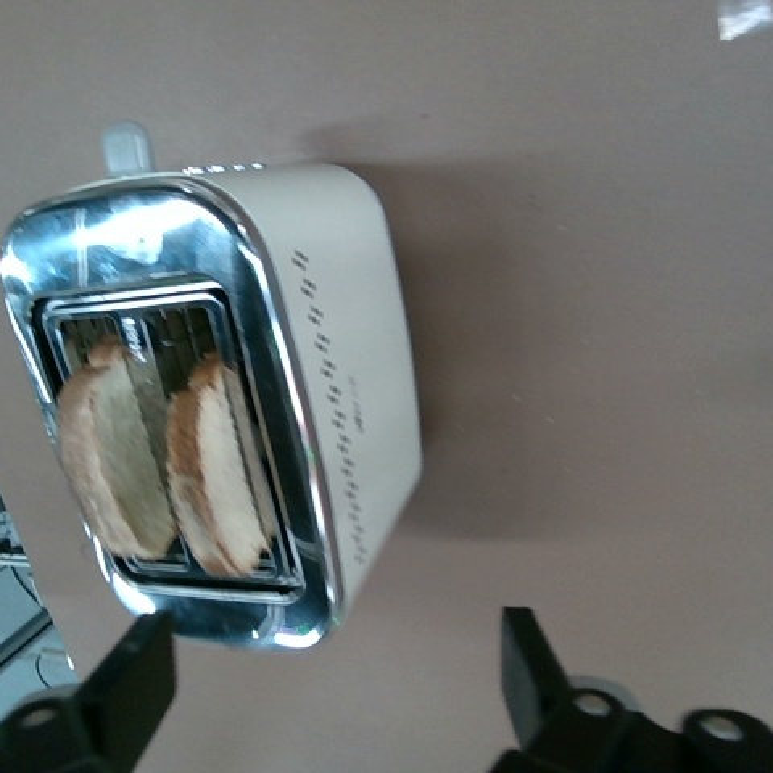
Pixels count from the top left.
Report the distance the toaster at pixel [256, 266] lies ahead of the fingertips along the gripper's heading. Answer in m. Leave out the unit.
0.102

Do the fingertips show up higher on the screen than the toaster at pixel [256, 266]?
no

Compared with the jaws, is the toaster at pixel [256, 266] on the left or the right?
left

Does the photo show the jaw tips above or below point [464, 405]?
below

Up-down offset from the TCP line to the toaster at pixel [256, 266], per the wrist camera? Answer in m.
0.106 up

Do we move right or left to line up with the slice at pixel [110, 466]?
left

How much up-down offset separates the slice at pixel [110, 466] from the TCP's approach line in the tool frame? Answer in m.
0.021 up

